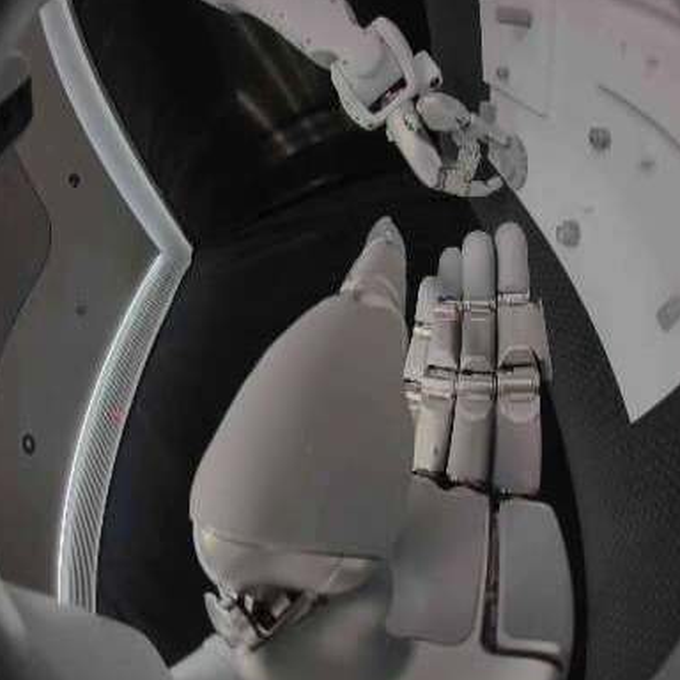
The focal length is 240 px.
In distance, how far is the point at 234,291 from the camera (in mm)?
1175

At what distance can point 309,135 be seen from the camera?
1.103 meters

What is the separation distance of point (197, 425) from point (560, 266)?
1.124 meters

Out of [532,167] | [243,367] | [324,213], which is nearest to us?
[532,167]

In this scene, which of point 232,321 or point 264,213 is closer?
point 232,321

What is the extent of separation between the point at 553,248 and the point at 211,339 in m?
1.219

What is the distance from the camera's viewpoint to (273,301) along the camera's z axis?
3.406ft

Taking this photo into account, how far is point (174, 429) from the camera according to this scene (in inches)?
35.21

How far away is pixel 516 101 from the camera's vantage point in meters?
0.192

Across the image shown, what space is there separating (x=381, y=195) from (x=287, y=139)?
1.879 feet

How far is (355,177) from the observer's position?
1277 mm

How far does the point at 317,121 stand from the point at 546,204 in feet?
3.969

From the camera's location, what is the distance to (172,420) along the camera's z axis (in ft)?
3.015

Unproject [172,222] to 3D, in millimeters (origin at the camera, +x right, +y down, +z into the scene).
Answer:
(-1164, -631, 1361)

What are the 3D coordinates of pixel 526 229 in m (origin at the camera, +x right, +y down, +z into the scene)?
(0.274, -0.131, 0.272)

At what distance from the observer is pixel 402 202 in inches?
42.83

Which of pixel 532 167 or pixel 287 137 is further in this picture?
pixel 287 137

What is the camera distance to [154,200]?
4.043 feet

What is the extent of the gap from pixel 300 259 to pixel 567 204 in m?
1.069

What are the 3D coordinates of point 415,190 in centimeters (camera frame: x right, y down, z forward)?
(38.3, -62.4, 111.2)

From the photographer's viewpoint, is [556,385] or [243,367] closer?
[556,385]

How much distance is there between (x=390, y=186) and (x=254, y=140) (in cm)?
78.3

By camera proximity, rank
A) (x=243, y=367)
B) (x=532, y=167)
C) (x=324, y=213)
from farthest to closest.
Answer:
(x=324, y=213) → (x=243, y=367) → (x=532, y=167)
